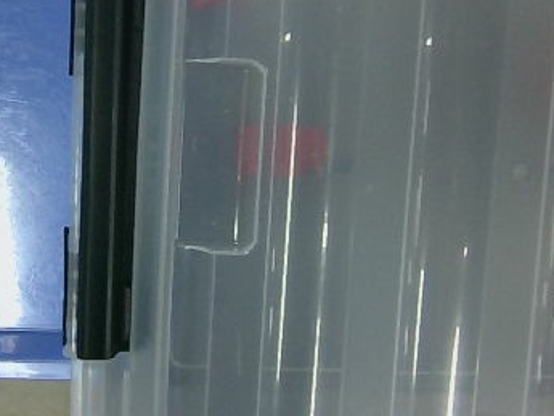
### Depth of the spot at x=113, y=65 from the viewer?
30.6 cm.

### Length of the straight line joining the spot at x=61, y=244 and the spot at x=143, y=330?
17.8 cm.

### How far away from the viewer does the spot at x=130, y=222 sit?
32.0 cm.

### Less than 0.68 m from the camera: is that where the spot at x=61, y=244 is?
Yes.

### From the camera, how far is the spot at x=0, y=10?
45.7 cm.

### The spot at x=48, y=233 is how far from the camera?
48.2 cm.

